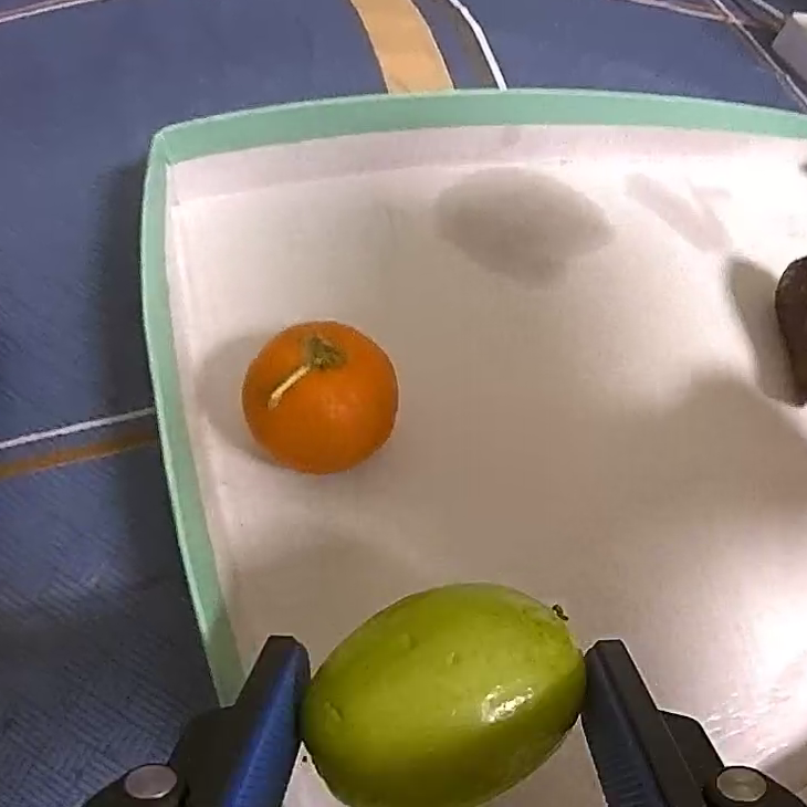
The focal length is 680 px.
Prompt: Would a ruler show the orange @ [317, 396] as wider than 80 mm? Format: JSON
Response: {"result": false}

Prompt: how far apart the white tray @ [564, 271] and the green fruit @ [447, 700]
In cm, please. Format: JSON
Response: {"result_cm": 15.0}

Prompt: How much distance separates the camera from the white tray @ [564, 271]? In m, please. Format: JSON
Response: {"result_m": 0.204}

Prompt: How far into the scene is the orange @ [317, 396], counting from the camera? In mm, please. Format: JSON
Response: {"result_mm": 141}

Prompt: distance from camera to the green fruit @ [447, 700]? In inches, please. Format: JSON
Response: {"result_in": 3.8}

